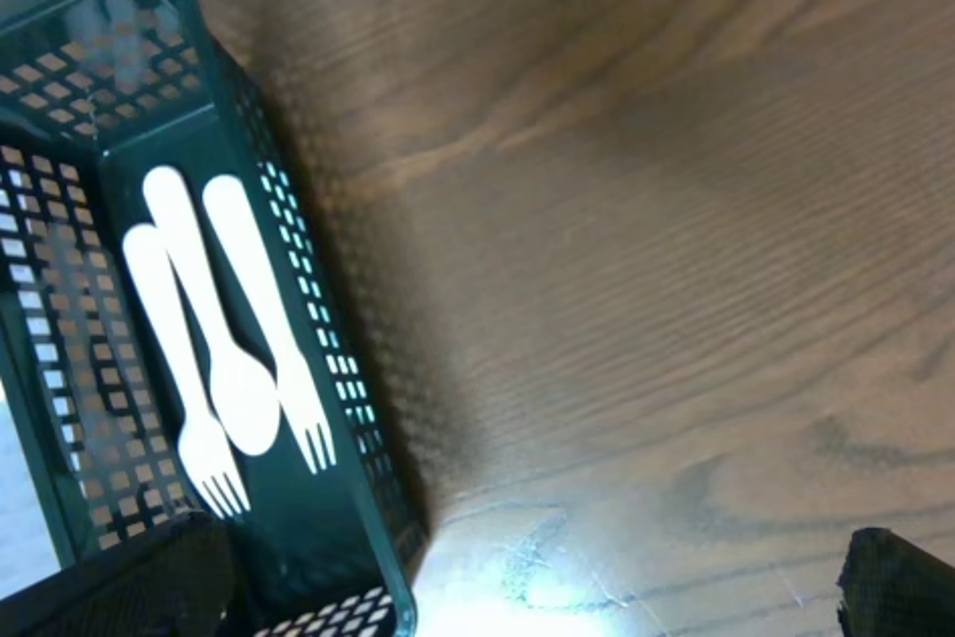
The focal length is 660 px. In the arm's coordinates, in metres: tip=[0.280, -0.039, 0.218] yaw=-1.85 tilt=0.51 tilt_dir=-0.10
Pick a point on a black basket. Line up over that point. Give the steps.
Black basket: pixel (88, 89)
Where the gripper would land: (578, 437)
Gap right in the picture ~ -0.231 m
Gap up in the picture ~ 0.163 m
Picture right, in the arm's axes = (cos(yaw), sin(yaw)) = (cos(-1.85), sin(-1.85)) = (-0.276, -0.961)
Picture up, in the arm's axes = (-sin(yaw), cos(yaw)) = (0.961, -0.276)
Move = gap right * picture right + gap up * picture up = -0.231 * (-0.276, -0.961) + 0.163 * (0.961, -0.276) = (0.220, 0.177) m
Goal = tip + move = (0.280, -0.039) + (0.220, 0.177) = (0.500, 0.138) m
Distance to move = sqrt(0.220**2 + 0.177**2) = 0.282 m
Lined up already (within 0.02 m)? 0.282 >= 0.02, so no
